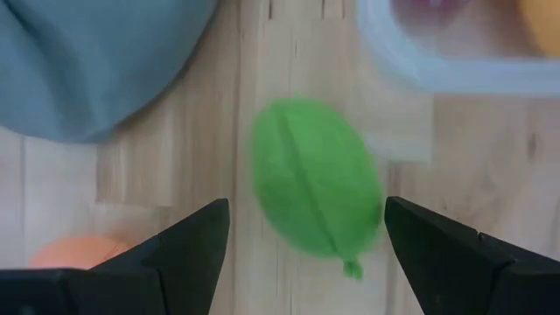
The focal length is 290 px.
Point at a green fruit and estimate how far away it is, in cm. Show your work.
Location: (318, 187)
Opposite edges: (254, 188), (381, 188)
Size in the image = 381 - 254 = 127 px
True size ≈ 5.3 cm
Distance = focal length * true size / size in the image = 290 * 5.3 / 127 = 12.1 cm
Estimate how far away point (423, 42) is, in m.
0.138
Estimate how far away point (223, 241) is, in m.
0.098
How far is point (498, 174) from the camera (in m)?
0.135
